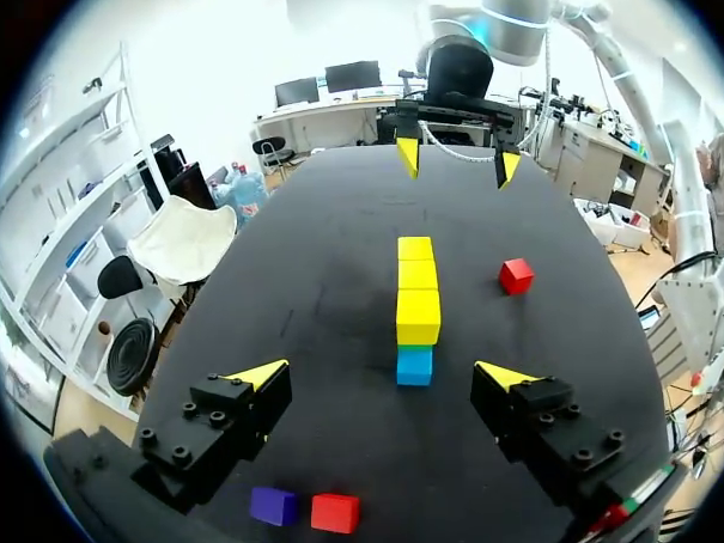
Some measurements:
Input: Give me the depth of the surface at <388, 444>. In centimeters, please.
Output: approximately 18 centimeters
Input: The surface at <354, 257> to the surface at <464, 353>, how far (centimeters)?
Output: approximately 20 centimeters
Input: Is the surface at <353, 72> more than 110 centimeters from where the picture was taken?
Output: yes
